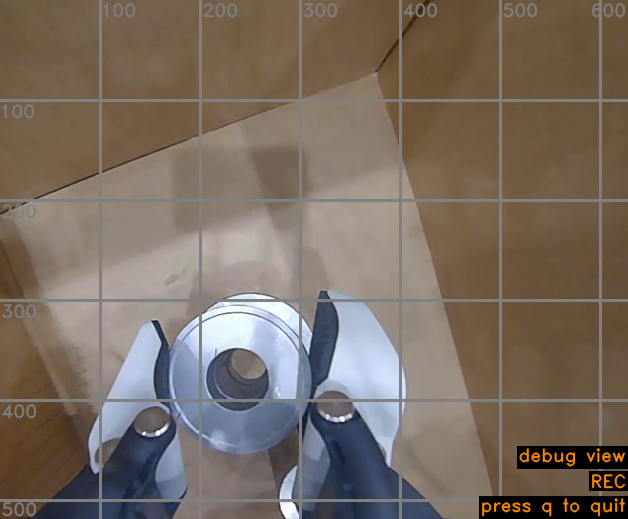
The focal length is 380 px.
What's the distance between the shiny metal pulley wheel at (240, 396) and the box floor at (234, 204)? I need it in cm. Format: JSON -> {"result_cm": 11.7}
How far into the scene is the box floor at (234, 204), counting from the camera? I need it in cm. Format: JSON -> {"result_cm": 19.9}
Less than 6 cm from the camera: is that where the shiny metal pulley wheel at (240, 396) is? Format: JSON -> {"result": false}
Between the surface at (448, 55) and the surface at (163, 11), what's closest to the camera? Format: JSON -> {"result": "surface at (163, 11)"}
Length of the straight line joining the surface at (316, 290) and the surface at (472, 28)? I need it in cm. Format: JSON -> {"result_cm": 12.7}
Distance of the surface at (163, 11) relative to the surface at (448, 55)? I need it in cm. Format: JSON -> {"result_cm": 10.4}
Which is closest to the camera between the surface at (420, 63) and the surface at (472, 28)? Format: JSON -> {"result": "surface at (472, 28)"}
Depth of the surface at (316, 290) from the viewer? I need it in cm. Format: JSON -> {"result_cm": 20.8}
